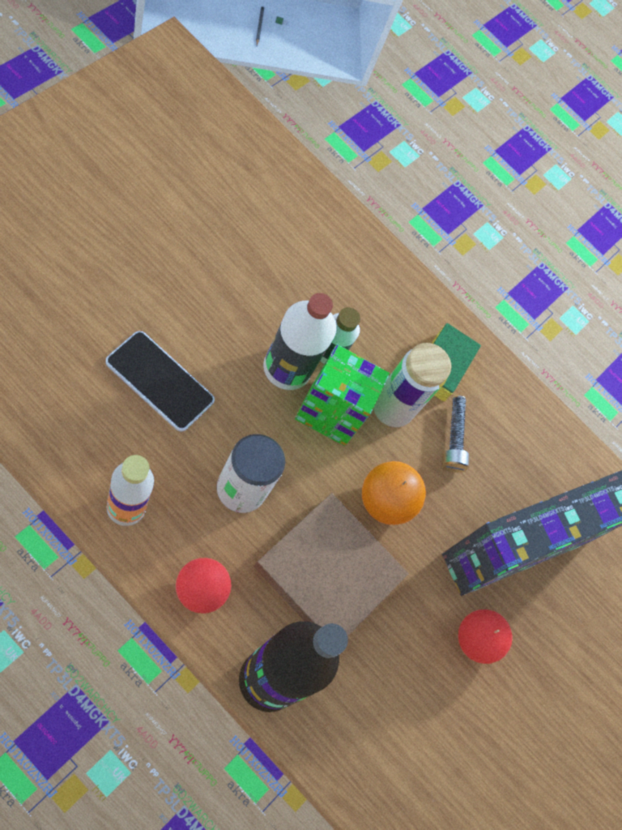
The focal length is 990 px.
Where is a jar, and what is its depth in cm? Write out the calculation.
Position in the image: (412, 384)
Opposite edges: (394, 369), (428, 400)
Apparent size = sqrt((428 - 394)^2 + (400 - 369)^2) = 46 px
Physical size: about 6.0 cm
Distance = focal length * physical size / apparent size = 990 * 6.0 / 46 = 129.1 cm
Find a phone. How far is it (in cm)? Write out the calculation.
Position in the image: (159, 381)
Opposite edges: (120, 344), (199, 417)
Apparent size = sqrt((199 - 120)^2 + (417 - 344)^2) = 108 px
Physical size: about 14.4 cm
Distance = focal length * physical size / apparent size = 990 * 14.4 / 108 = 132.0 cm
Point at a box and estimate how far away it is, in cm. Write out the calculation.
Position in the image: (536, 534)
Opposite edges: (529, 506), (550, 557)
Apparent size = sqrt((550 - 529)^2 + (557 - 506)^2) = 55 px
Physical size: about 7.1 cm
Distance = focal length * physical size / apparent size = 990 * 7.1 / 55 = 127.8 cm
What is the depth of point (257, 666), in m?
1.09
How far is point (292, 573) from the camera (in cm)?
123.9
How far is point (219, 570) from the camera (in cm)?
118.6
